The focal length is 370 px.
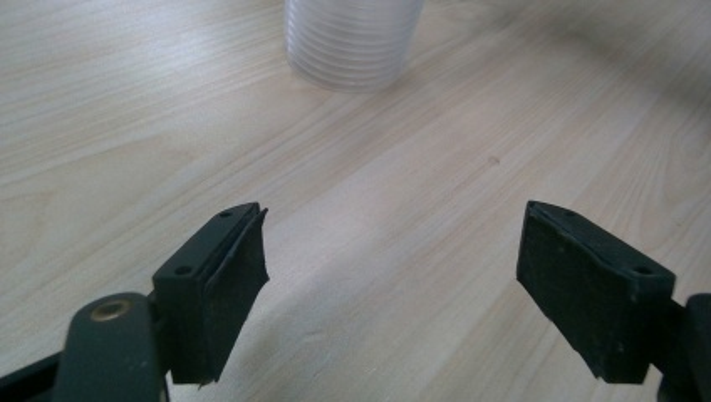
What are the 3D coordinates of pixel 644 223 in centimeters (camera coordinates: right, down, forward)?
(14.8, 1.1, 18.5)

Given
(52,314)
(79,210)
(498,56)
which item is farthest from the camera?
(498,56)

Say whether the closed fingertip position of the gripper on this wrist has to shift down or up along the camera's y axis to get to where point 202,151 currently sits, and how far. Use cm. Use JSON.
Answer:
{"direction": "up", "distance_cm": 3.0}

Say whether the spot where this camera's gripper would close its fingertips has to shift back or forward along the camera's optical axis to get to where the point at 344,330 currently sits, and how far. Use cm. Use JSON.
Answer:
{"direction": "forward", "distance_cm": 1.8}

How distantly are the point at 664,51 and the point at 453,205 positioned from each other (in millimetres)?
264

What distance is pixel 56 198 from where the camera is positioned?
0.458 feet

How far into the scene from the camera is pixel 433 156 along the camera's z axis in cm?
18.5

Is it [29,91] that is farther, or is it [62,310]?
[29,91]

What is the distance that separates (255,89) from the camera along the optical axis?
0.19 metres

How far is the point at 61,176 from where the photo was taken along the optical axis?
5.69 inches

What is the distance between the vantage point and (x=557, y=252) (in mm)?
83

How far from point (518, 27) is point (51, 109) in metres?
0.29

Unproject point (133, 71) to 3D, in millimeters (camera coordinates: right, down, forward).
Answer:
(-112, -66, 181)

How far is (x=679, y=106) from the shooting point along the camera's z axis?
0.25 meters

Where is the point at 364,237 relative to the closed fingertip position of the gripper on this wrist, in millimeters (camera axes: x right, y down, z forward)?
(-6, 8, 40)

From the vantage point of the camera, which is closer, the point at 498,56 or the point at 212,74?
the point at 212,74

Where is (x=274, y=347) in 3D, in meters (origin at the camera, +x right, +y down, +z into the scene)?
(-0.028, 0.050, 0.125)

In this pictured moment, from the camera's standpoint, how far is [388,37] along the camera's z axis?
0.18 metres

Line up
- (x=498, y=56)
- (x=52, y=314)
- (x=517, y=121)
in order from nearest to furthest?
(x=52, y=314), (x=517, y=121), (x=498, y=56)

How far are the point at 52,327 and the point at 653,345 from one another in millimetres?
162

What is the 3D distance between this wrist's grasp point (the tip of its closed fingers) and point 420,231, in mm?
50

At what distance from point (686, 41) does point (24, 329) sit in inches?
18.27

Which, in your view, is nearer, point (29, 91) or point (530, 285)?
point (530, 285)

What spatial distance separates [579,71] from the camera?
0.25 m

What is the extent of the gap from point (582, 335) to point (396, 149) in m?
0.12

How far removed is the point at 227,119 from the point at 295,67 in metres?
0.05

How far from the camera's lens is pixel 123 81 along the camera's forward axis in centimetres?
17.7
